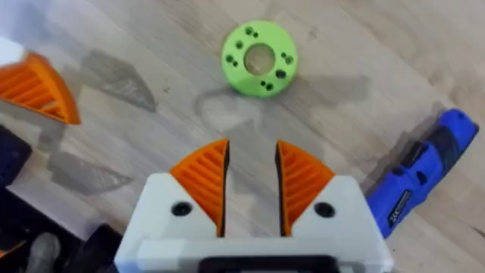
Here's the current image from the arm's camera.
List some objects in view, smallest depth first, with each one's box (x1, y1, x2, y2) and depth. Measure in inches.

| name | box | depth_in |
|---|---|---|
| green ring | [221, 20, 298, 97] | 12.7 |
| blue electric screwdriver | [368, 109, 479, 237] | 13.0 |

